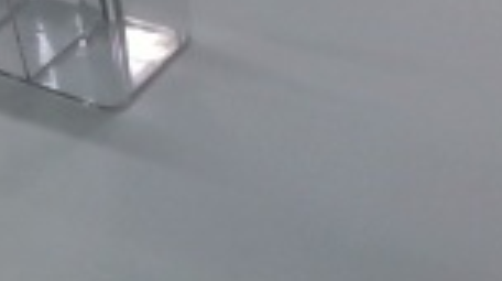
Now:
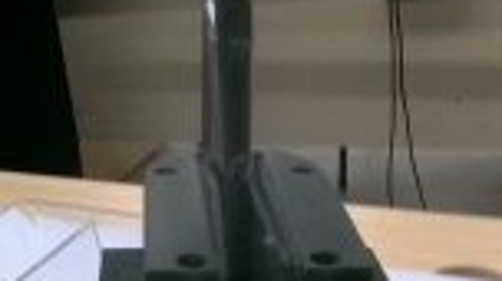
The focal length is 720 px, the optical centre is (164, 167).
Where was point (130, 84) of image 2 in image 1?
out of view
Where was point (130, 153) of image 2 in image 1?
out of view
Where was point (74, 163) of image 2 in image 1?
out of view
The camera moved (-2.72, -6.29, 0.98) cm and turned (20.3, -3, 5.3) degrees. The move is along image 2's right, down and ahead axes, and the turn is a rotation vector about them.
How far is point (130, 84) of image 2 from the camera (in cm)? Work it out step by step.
Match in image 1: out of view, so can't triangulate
Depth by eye ≈ 185.6 cm
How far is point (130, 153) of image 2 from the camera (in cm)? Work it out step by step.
Match in image 1: out of view, so can't triangulate
Depth by eye ≈ 228.9 cm
